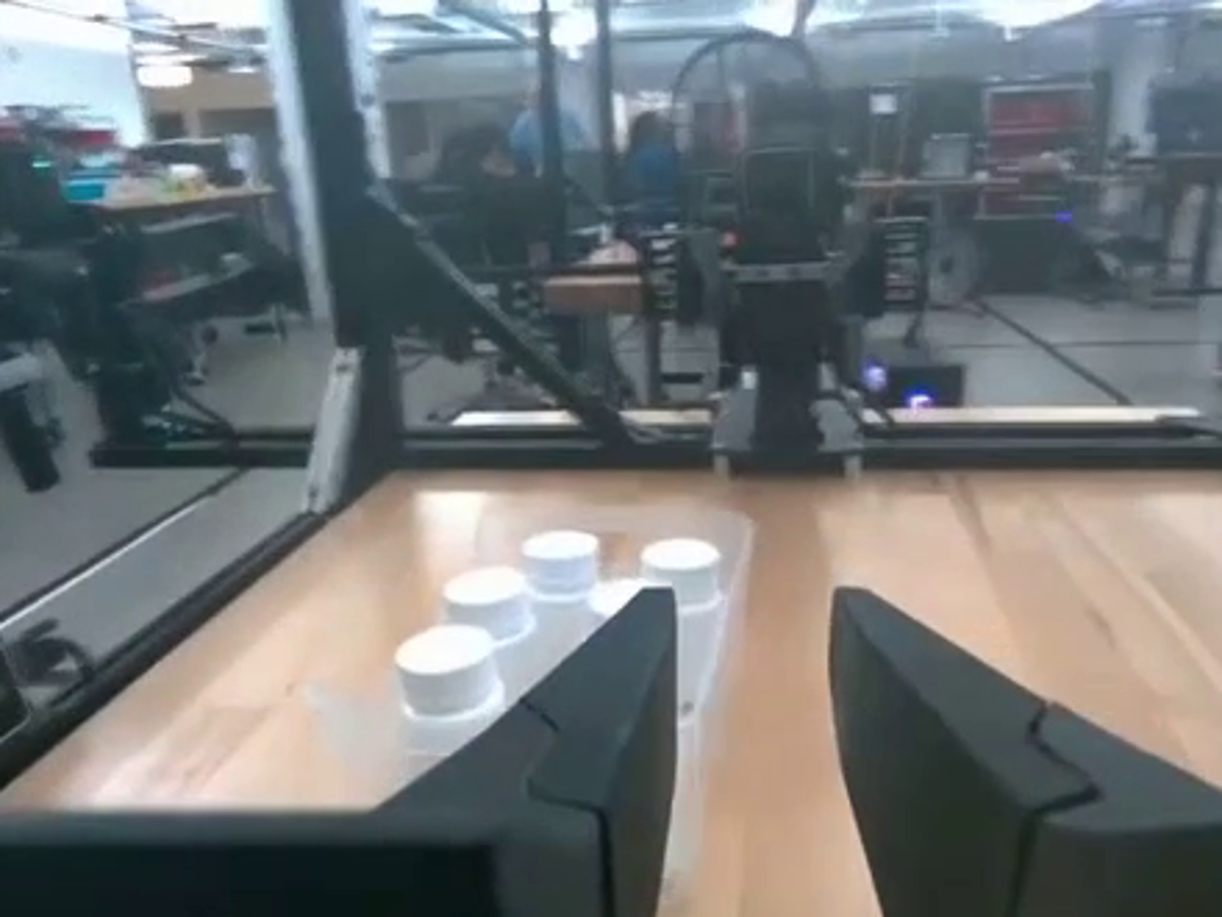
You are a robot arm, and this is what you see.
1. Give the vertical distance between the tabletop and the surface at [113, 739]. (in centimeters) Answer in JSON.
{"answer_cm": 0.0}
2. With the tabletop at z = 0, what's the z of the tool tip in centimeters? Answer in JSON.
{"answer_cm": 19.3}
